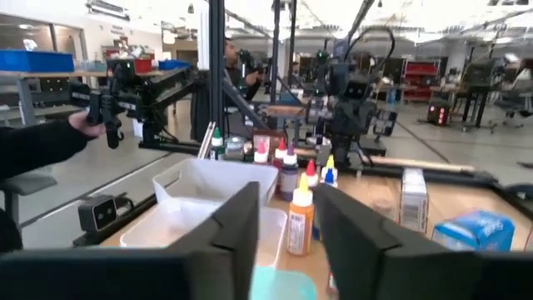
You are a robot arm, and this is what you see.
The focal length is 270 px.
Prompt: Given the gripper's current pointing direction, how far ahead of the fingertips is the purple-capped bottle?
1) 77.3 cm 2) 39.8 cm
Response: 2

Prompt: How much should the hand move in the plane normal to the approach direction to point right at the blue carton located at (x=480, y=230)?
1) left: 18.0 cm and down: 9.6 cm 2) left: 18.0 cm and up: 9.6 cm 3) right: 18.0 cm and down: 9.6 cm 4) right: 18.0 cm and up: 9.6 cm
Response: 3

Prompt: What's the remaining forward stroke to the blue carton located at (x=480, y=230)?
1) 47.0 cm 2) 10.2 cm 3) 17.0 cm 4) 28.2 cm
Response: 2

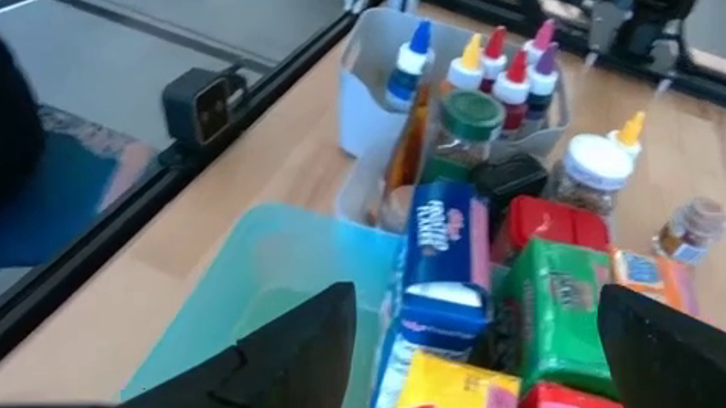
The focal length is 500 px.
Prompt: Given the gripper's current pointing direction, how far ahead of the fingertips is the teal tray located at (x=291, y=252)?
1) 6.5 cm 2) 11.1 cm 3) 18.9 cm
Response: 3

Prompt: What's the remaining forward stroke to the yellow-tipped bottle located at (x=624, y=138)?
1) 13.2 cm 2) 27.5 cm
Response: 2

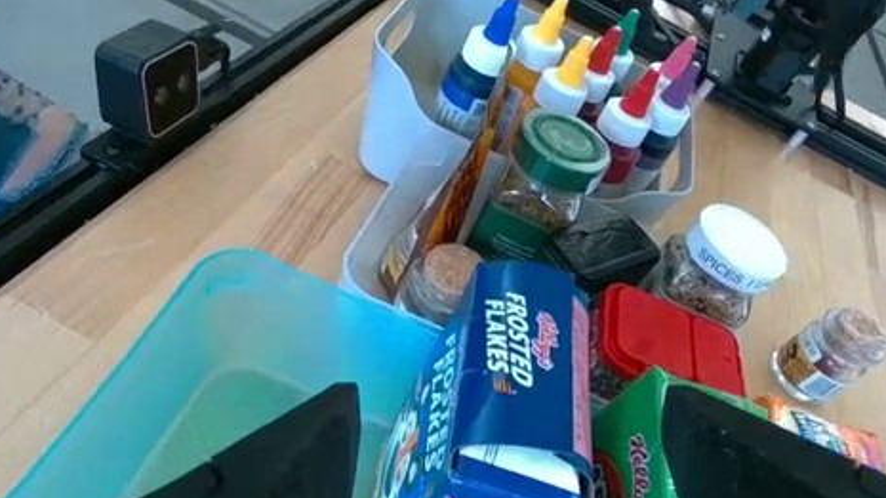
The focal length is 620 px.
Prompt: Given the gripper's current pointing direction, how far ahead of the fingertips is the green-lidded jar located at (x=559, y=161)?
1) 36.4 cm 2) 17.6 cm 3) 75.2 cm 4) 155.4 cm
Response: 2

